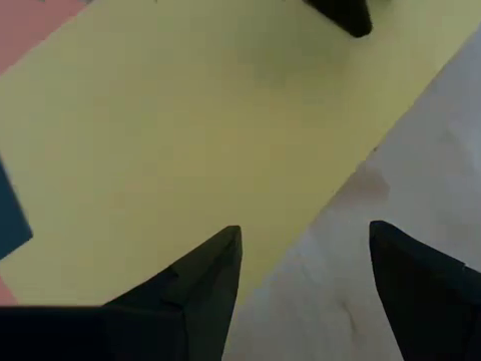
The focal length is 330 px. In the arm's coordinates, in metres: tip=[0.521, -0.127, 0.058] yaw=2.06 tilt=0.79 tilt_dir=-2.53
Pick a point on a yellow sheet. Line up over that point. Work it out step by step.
Yellow sheet: pixel (190, 115)
Going straight down, the gripper lands at: (306, 264)
Offset right in the picture ≈ -0.063 m
Offset up in the picture ≈ 0.084 m
Picture right, in the arm's axes = (cos(yaw), sin(yaw)) = (cos(2.06), sin(2.06)) = (-0.470, 0.883)
Picture up, in the arm's axes = (-sin(yaw), cos(yaw)) = (-0.883, -0.470)
Move = offset right × picture right + offset up × picture up = -0.063 × (-0.470, 0.883) + 0.084 × (-0.883, -0.470) = (-0.045, -0.095) m
Goal = tip + move = (0.521, -0.127) + (-0.045, -0.095) = (0.476, -0.222) m
Distance to move = √((-0.045)² + (-0.095)²) = 0.105 m
Lined up before moving (within 0.02 m)? 0.105 ≥ 0.02, so no
